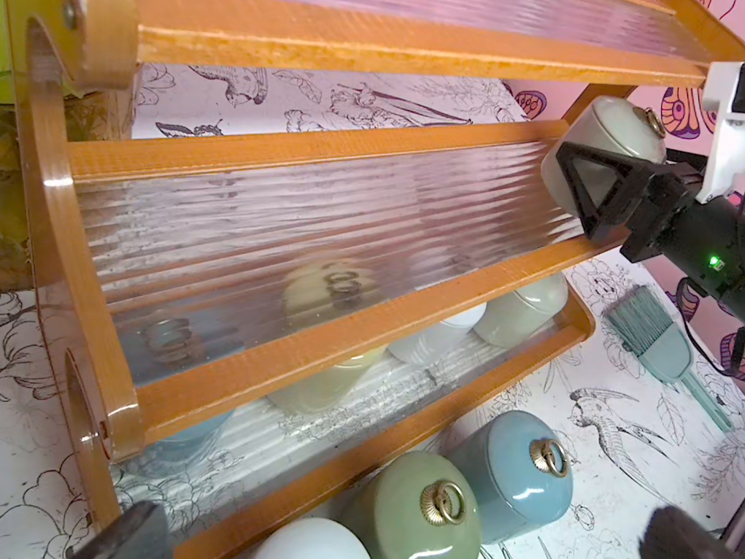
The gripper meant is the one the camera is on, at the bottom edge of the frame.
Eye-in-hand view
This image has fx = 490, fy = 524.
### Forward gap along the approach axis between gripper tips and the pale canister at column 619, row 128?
Approx. 32.0 cm

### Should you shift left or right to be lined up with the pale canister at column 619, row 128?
Right

